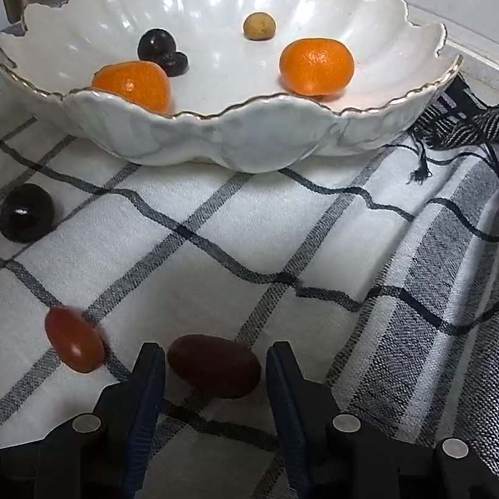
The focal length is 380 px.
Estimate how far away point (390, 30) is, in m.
0.22
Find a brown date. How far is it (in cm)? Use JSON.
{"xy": [215, 366], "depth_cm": 11.5}
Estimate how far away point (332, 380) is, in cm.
11.3
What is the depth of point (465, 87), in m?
0.23
